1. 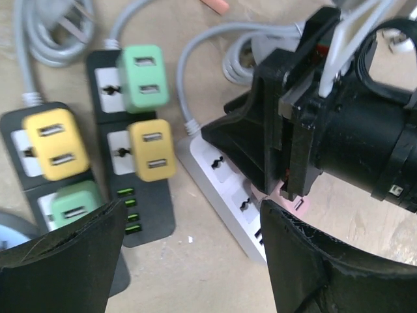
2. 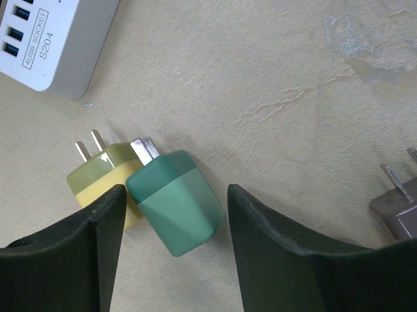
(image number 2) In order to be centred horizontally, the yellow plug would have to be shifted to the right.
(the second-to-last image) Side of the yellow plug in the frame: left.
